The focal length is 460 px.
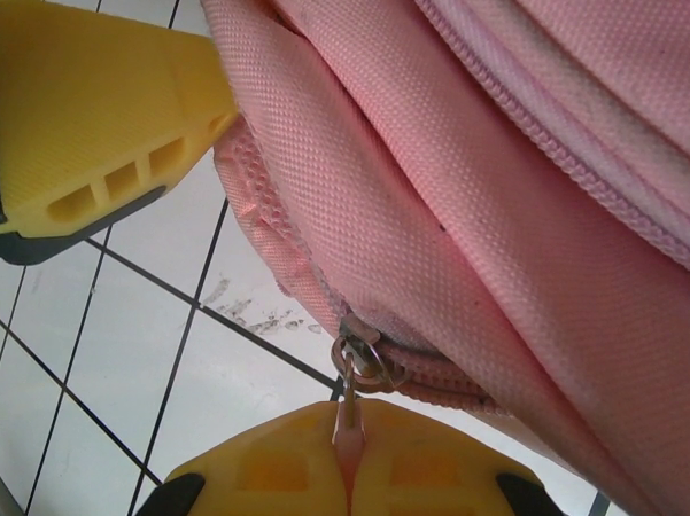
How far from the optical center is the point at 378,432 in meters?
0.075

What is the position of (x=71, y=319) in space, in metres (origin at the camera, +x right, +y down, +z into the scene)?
(-0.190, 0.043, 0.309)

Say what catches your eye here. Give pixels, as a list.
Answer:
- metal ring [363, 364]

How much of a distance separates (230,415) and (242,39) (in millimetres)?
191

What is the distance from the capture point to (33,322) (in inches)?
13.30

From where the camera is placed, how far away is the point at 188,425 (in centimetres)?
23.7

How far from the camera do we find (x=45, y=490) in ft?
0.995

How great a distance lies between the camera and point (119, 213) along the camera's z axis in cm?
11.2

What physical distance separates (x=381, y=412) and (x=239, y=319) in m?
0.155

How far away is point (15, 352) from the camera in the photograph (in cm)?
34.8

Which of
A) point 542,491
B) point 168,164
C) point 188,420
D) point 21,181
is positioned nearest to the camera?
point 542,491

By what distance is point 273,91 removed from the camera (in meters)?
0.073

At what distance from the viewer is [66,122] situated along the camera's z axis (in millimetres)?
85

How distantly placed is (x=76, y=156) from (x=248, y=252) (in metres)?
0.145

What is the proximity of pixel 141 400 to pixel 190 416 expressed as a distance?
1.67 inches

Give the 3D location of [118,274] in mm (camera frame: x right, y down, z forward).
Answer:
(-144, 11, 286)

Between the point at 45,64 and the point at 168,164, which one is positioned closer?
the point at 45,64

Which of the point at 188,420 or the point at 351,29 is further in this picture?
the point at 188,420
